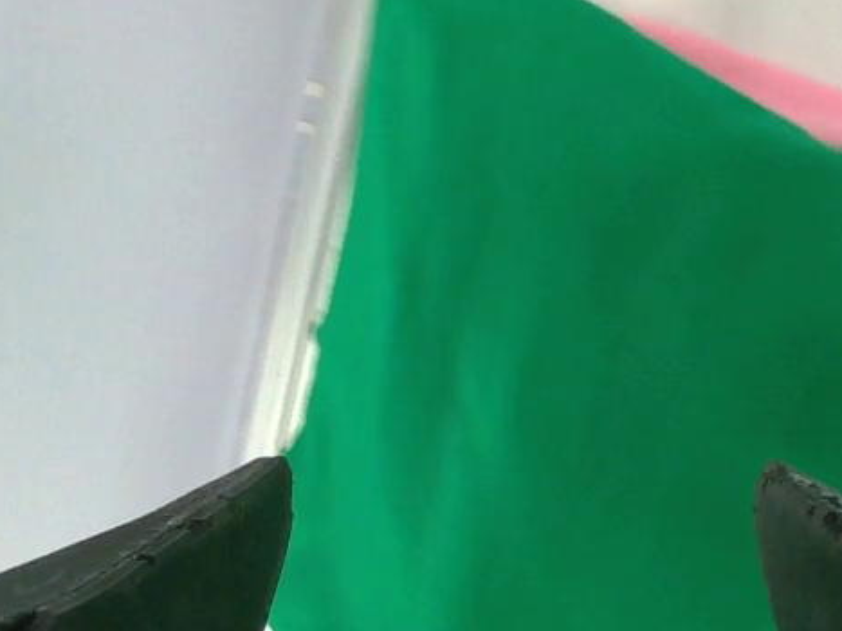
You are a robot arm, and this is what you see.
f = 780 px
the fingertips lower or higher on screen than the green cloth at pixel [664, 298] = Lower
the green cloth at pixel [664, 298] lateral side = Right
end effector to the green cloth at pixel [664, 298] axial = 0.068 meters
